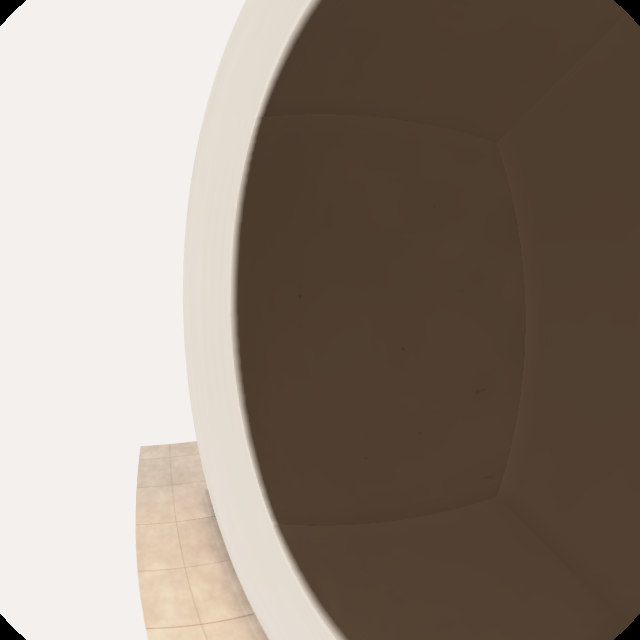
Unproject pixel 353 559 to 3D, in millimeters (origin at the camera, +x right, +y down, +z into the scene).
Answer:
(22, 158, 121)

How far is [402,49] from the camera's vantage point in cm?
7.1

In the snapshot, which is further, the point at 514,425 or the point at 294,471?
the point at 294,471

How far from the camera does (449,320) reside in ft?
0.250

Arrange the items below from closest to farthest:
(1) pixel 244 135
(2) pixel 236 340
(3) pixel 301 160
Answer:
1. (1) pixel 244 135
2. (3) pixel 301 160
3. (2) pixel 236 340

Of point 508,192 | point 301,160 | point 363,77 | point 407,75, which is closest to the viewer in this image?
point 508,192

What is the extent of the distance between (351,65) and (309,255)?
0.128 m

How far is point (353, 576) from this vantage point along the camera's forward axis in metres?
0.120

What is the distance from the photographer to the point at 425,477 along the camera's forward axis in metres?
0.082

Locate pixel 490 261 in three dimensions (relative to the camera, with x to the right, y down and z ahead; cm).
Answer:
(4.8, -1.7, 6.2)

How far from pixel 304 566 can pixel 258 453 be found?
0.153 metres

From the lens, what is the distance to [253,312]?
0.267 m

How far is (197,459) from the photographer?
7.242ft

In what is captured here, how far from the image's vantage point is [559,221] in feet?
0.139

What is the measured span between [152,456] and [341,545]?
290.9 cm

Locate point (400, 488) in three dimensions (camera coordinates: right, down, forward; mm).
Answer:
(35, 72, 93)

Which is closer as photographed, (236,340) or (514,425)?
(514,425)

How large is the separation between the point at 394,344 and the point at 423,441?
39 mm

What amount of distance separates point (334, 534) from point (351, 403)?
0.365 ft

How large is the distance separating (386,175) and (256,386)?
9.46 inches

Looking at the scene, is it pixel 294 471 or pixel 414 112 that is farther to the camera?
pixel 294 471

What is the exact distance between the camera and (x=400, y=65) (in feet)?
0.247

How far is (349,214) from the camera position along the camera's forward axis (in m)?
0.119
